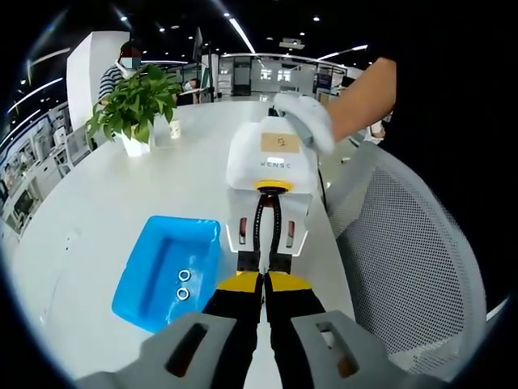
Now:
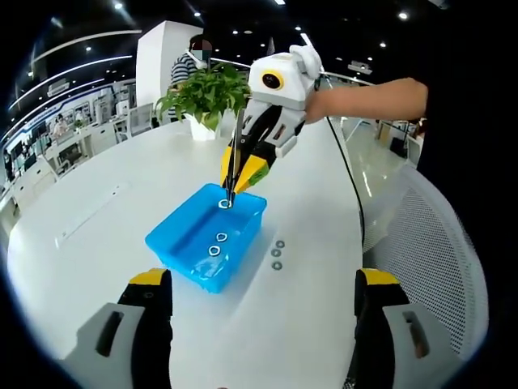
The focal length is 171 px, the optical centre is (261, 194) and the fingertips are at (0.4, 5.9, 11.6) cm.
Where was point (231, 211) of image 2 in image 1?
[184, 239]
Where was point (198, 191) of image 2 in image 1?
[144, 228]
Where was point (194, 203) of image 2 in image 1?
[144, 245]
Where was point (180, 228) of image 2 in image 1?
[139, 281]
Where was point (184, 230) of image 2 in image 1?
[144, 281]
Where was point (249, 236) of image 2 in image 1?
[212, 268]
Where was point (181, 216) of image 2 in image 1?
[135, 267]
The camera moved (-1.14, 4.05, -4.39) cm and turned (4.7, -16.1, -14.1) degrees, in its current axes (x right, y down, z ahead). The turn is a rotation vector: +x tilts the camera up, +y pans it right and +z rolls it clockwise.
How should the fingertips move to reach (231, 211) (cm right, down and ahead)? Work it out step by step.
Match in image 1: (184, 239)
Lens distortion: too large to triangulate
Depth ≈ 31.7 cm
Right of the camera ≈ -5.7 cm
Down from the camera ≈ 3.0 cm
Offset = (right, down, depth) - fingertips = (-5.7, 3.0, 31.7) - (0.4, 5.9, 11.6) = (-6.1, -2.9, 20.1) cm
If I closed now, would that point be between the fingertips? no
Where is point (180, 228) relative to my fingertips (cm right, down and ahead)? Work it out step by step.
Match in image 1: (139, 281)
Lens distortion: too large to triangulate
Depth ≈ 25.3 cm
Right of the camera ≈ -13.3 cm
Down from the camera ≈ 5.5 cm
Offset = (right, down, depth) - fingertips = (-13.3, 5.5, 25.3) - (0.4, 5.9, 11.6) = (-13.7, -0.4, 13.7) cm
If I closed now, would that point be between the fingertips? no
